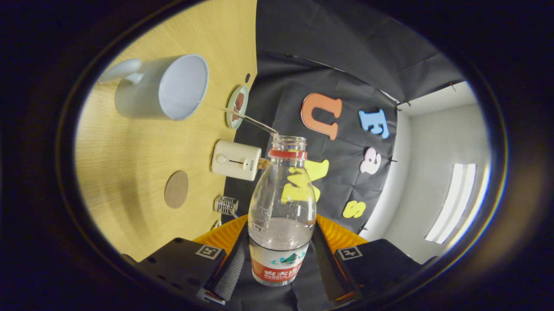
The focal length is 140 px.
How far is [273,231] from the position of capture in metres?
0.096

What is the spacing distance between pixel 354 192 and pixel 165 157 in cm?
125.0

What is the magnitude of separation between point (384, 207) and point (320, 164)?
1.249 metres

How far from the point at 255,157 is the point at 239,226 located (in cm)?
38.4

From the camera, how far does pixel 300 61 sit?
73.9 cm

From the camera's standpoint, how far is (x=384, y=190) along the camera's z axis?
1237mm

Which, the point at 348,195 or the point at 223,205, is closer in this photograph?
the point at 223,205

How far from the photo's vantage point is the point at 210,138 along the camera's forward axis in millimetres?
440

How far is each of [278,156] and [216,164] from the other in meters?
0.431

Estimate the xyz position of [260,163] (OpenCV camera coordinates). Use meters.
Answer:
(-0.085, 0.013, 0.564)

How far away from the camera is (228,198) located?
0.623 meters

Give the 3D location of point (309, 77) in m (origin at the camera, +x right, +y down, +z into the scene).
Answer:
(0.194, -0.660, 0.802)

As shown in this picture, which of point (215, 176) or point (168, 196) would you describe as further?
point (215, 176)

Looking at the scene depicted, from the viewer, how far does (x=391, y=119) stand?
3.488ft

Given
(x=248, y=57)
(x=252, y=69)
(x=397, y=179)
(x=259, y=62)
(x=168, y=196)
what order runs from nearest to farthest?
(x=168, y=196) < (x=248, y=57) < (x=252, y=69) < (x=259, y=62) < (x=397, y=179)

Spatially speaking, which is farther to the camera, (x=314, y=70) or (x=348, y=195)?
(x=348, y=195)

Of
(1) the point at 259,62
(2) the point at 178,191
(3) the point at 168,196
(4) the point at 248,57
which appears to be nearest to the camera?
(3) the point at 168,196

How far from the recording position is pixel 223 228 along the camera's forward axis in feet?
0.334

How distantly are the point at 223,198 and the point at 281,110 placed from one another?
65.5 cm

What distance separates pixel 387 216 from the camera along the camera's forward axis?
1379 mm

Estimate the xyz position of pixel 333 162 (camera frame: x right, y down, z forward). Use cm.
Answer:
(37.6, 1.6, 97.2)

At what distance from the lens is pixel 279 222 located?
97mm

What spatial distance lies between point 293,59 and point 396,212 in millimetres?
2463
